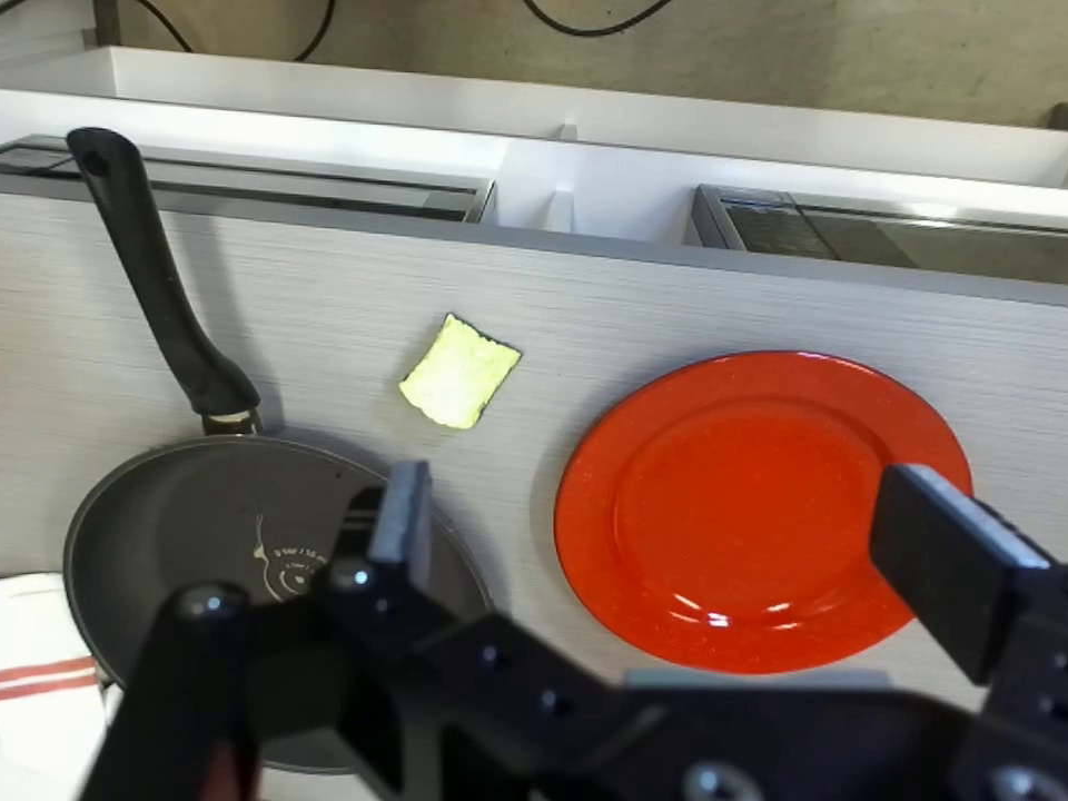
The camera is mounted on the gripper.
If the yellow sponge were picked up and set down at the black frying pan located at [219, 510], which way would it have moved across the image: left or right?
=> left
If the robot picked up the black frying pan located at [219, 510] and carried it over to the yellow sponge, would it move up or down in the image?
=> up
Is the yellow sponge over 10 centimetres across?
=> no
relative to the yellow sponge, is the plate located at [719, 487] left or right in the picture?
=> right
